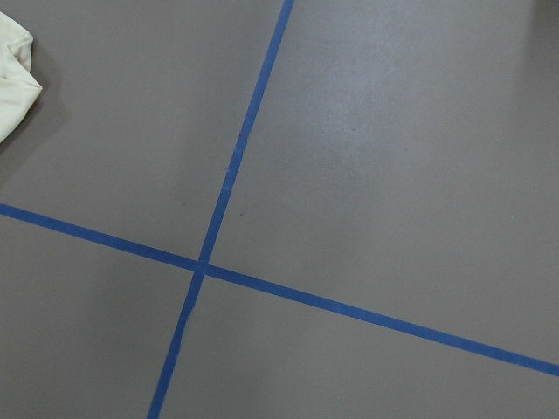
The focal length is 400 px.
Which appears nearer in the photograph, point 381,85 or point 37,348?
point 37,348

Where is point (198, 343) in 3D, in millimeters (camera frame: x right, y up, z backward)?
(-73, -120, -359)

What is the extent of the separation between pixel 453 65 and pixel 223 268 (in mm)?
306

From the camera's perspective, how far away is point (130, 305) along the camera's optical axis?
36.2cm

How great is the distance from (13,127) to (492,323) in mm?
475

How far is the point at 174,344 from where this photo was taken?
1.176ft

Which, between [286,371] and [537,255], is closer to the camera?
[286,371]

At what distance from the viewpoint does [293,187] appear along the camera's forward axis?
1.259ft

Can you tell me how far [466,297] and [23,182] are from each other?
426mm

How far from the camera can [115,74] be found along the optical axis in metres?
0.39

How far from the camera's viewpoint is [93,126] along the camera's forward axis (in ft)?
1.26

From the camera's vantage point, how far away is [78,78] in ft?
1.28

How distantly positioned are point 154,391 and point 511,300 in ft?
1.10

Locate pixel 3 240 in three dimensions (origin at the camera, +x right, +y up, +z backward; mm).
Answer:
(-252, -29, -365)

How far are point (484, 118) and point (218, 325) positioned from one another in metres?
0.33

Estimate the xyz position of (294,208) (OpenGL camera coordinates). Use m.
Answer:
(0.013, 0.000, -0.381)

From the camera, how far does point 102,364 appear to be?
35.4cm

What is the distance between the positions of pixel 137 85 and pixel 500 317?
408 millimetres

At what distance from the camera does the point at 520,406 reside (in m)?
0.36

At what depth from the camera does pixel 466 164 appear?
395 millimetres

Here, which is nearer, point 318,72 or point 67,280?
point 67,280
